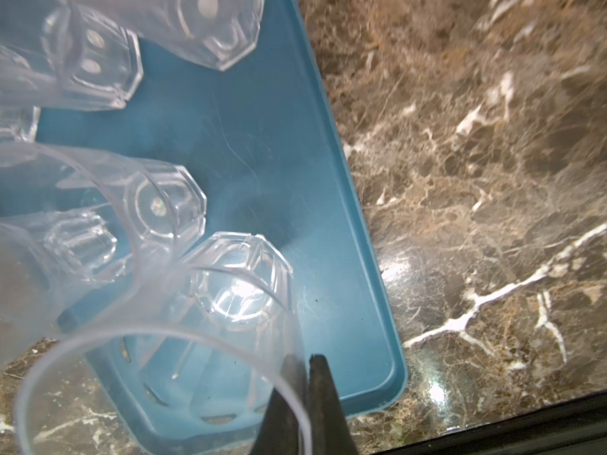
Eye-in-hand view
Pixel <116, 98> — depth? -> 17.4 centimeters
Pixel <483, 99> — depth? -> 17.1 centimeters
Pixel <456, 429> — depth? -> 24.4 centimeters
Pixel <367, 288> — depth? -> 20.5 centimeters
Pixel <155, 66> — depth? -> 17.1 centimeters
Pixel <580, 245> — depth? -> 19.3 centimeters
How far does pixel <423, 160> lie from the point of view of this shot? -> 18.3 centimeters
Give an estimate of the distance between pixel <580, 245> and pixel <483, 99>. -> 13.0 centimeters
